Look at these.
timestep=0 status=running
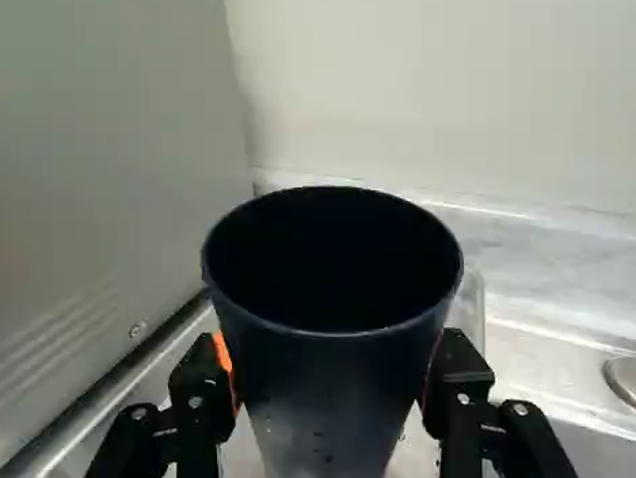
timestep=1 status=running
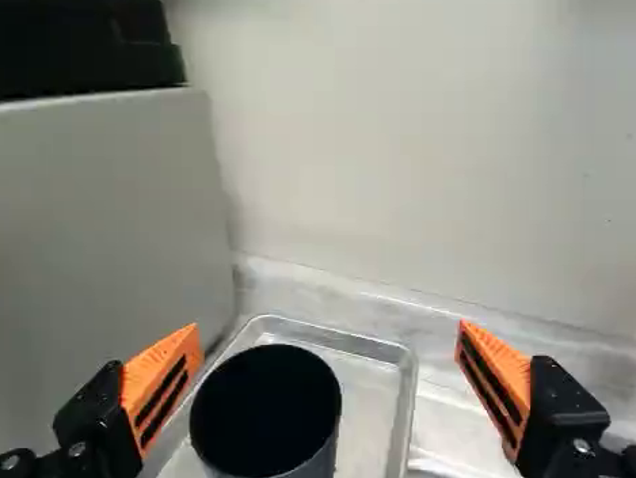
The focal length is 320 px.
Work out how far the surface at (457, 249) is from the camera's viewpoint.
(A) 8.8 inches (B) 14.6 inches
B

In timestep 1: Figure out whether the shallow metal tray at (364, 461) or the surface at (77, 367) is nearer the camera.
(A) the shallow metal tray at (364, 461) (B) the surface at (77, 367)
B

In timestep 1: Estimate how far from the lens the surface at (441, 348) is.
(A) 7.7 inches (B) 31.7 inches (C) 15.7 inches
C

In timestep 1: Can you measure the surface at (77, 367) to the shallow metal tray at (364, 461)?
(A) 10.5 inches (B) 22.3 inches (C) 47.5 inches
A

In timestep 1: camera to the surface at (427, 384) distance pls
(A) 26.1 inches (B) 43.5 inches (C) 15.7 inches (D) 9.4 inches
C

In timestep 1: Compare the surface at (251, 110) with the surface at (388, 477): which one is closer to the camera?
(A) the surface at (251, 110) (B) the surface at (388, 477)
B

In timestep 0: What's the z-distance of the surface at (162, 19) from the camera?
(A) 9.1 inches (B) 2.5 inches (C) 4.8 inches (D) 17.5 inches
A

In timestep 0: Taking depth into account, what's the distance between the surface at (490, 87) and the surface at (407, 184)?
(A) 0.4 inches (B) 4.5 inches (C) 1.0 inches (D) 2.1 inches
B

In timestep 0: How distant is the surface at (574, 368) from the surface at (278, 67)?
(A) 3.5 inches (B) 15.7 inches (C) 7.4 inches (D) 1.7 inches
B

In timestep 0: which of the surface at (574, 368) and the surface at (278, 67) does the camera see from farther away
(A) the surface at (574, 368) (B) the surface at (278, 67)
B

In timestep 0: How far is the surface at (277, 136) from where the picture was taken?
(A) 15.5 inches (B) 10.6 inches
A

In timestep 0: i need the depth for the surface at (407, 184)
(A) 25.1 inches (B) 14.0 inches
B

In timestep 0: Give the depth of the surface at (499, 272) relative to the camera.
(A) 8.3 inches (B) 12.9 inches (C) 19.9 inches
B

